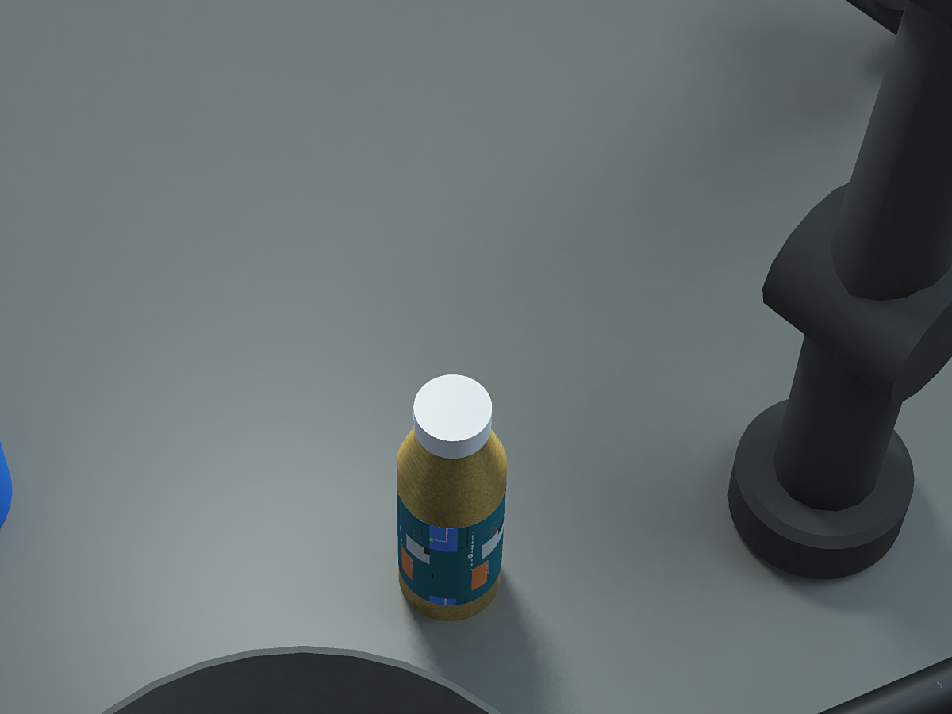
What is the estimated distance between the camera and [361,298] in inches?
41.76

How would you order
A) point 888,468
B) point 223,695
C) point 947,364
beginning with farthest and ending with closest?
point 947,364 → point 888,468 → point 223,695

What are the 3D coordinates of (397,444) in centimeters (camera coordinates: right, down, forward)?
(-3.5, 3.9, 101.7)

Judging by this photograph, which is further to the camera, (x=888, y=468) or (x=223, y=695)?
(x=888, y=468)

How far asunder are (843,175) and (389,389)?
9.97 inches

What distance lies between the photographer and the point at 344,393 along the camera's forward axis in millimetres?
1031

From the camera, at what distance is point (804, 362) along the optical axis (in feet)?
2.952

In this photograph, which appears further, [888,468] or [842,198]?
[888,468]

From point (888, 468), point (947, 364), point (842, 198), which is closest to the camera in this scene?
point (842, 198)

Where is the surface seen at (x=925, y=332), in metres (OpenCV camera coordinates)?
(0.164, -0.009, 0.828)

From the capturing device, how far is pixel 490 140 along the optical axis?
3.656ft

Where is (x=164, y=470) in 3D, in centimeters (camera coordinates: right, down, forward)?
(-13.9, 5.0, 100.7)

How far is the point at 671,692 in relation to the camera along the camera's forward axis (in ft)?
3.125

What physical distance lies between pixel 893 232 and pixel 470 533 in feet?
0.706

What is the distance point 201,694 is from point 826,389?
278mm

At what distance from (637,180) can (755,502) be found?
0.206m

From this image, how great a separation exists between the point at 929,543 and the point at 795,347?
115 millimetres

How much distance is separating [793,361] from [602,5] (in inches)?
9.16

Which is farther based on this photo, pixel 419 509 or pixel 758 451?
pixel 758 451

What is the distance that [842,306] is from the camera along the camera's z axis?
843 mm

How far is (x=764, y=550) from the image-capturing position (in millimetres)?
978

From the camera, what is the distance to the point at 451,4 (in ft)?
3.817

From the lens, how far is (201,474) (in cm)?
100.7
